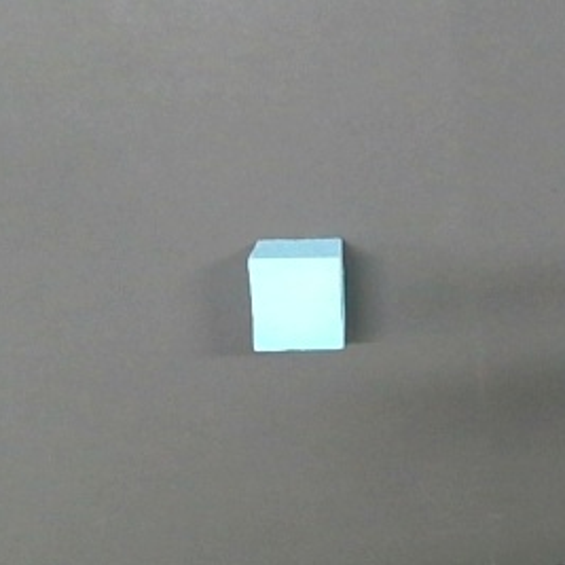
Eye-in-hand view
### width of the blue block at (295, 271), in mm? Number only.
59

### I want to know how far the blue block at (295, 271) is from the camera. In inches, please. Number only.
20.3

